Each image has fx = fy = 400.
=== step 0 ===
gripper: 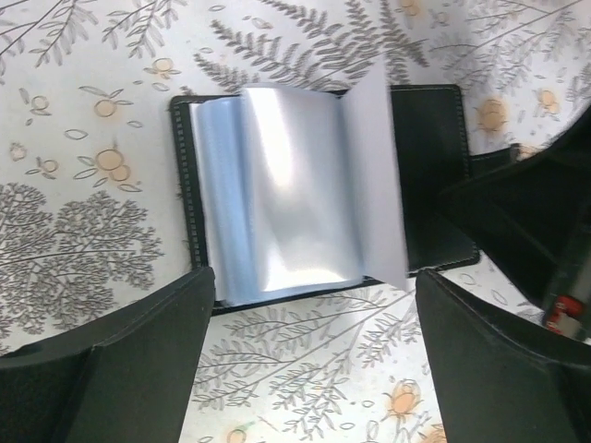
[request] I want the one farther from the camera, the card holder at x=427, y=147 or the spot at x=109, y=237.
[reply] the card holder at x=427, y=147
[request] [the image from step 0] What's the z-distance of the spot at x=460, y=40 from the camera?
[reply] 0.230m
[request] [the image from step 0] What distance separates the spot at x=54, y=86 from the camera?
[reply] 0.186m
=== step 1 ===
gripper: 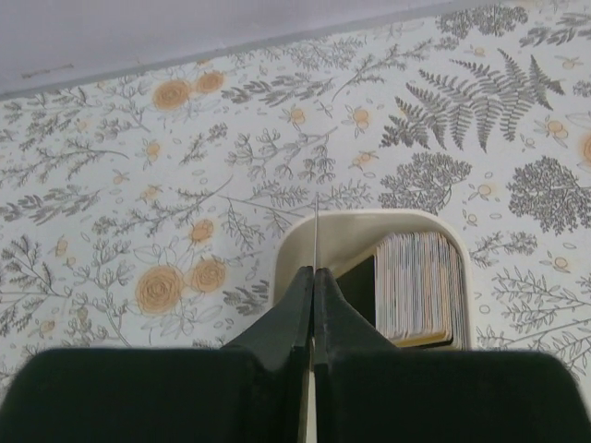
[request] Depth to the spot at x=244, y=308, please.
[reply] 0.292m
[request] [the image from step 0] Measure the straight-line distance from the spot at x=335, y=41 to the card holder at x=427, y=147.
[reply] 0.076m
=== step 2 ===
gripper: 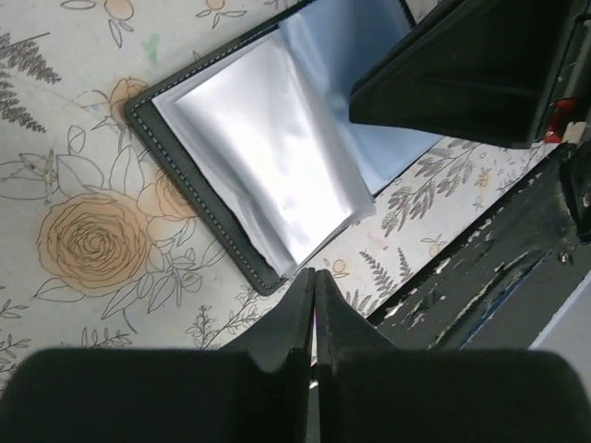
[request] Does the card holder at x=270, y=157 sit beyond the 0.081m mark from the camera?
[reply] yes
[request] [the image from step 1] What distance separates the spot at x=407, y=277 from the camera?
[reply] 0.198m
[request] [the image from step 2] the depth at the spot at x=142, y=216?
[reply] 0.168m
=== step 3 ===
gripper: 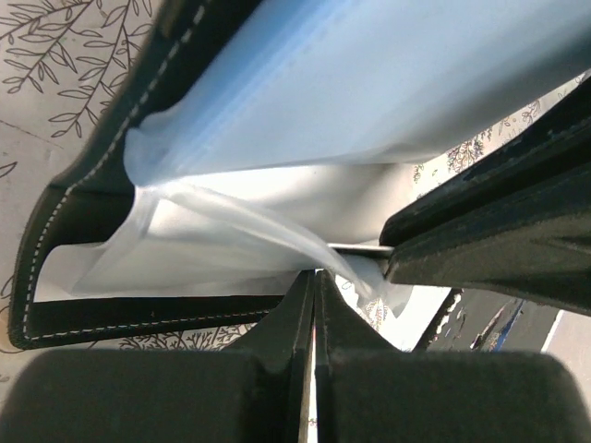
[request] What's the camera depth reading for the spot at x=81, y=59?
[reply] 0.106m
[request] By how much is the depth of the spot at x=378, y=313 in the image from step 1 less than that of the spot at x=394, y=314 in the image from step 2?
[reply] 0.041m
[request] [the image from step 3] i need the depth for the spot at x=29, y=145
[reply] 0.101m
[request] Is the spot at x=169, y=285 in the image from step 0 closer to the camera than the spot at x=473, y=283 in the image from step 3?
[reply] no
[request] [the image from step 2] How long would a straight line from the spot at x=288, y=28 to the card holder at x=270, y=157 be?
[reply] 0.060m
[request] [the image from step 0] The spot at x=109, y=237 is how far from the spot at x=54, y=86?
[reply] 0.072m
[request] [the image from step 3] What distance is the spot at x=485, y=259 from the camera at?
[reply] 0.091m
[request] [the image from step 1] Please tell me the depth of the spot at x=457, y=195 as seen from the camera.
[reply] 0.292m
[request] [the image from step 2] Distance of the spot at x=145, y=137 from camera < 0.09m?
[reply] no
